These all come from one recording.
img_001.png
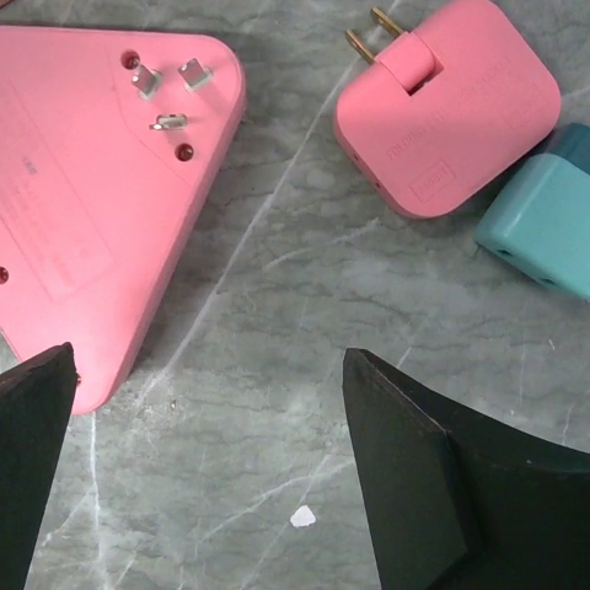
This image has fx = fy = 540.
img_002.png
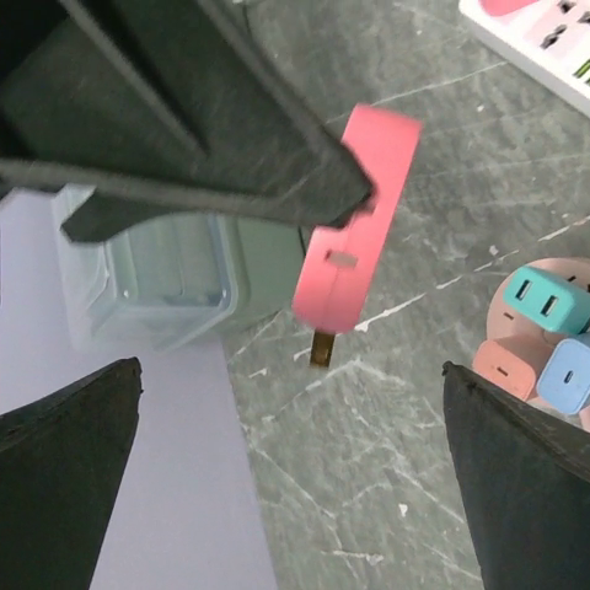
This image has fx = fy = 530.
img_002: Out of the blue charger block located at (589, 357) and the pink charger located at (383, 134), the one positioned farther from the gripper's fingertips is the blue charger block.
